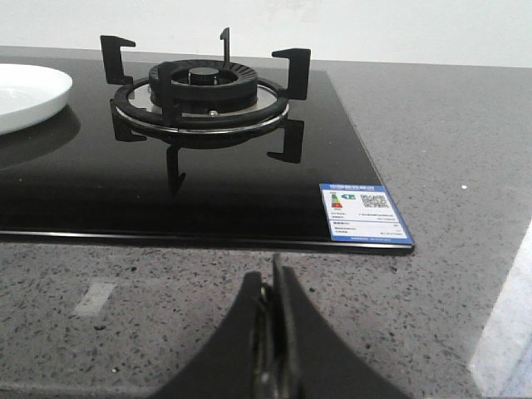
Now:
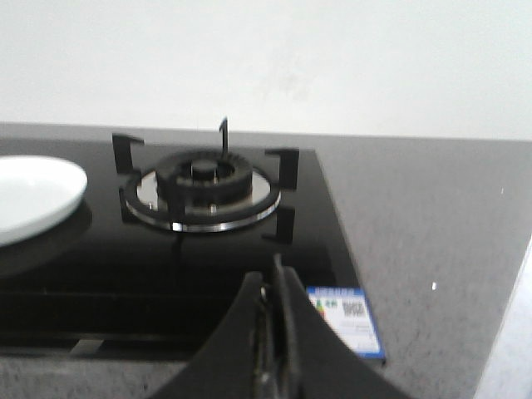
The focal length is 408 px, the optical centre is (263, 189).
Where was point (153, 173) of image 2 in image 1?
[147, 84]
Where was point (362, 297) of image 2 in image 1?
[383, 192]
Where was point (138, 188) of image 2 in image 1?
[130, 97]
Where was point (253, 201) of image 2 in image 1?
[258, 109]
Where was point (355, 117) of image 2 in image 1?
[369, 42]
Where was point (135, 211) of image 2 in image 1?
[126, 116]
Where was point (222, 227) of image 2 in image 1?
[223, 131]
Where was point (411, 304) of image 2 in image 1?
[439, 201]
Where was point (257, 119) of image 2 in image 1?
[262, 44]
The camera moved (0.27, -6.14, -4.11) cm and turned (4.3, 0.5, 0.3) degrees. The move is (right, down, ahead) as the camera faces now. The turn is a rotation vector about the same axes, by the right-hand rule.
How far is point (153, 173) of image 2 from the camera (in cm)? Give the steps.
In image 1: (147, 84)
Lens distortion: small
Without the rotation = (147, 84) rotated by (-4.3, -0.5, -0.3) degrees = (145, 116)
Parallax in y = 116 - 173 = -57 px
Pixels from centre = 116 - 189 = -73 px
Depth = (focal length * move down - pixels from centre * move ahead) / parallax = (408 * (-6.14) - (-73) * (-4.11)) / (-57) = (-2505.12 - 300.03) / (-57) = -2805.15 / (-57) = 49.2 cm
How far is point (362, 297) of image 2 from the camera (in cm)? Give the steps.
In image 1: (383, 192)
Lens distortion: small
Without the rotation = (383, 192) rotated by (-4.3, -0.5, -0.3) degrees = (380, 222)
Parallax in y = 222 - 297 = -75 px
Pixels from centre = 222 - 189 = 33 px
Depth = (focal length * move down - pixels from centre * move ahead) / parallax = (408 * (-6.14) - 33 * (-4.11)) / (-75) = (-2505.12 - (-135.63)) / (-75) = -2369.49 / (-75) = 31.6 cm
